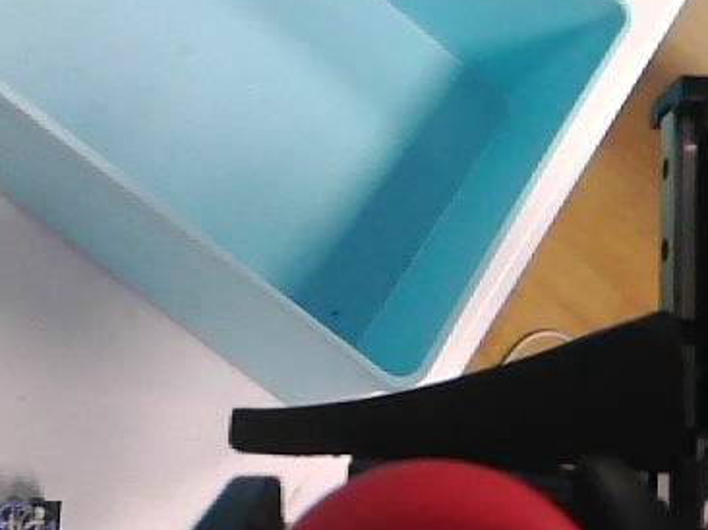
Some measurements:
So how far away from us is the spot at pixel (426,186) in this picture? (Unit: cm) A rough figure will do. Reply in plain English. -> Looks like 49 cm.
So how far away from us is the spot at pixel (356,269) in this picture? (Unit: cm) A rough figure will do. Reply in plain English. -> Looks like 46 cm.
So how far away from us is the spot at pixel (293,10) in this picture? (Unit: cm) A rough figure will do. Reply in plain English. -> Looks like 49 cm.
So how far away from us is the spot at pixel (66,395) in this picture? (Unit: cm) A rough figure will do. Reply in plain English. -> Looks like 40 cm.
